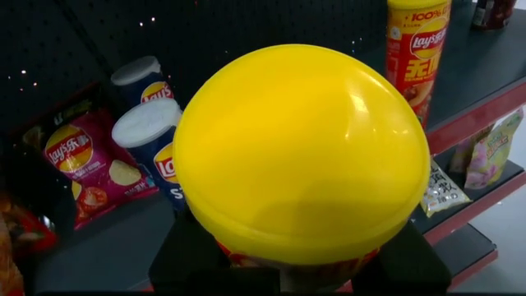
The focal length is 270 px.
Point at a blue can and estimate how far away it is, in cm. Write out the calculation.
Pixel: (137, 77)
Endpoints: (123, 94), (162, 75)
Size in pixels = √((162 − 123)² + (94 − 75)²) = 43 px
Physical size ≈ 6.0 cm
Depth = focal length × physical size ÷ size in pixels = 270 × 6.0 ÷ 43 = 37.7 cm
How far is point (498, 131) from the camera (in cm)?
69.9
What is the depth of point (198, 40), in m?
0.514
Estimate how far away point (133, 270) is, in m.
0.392
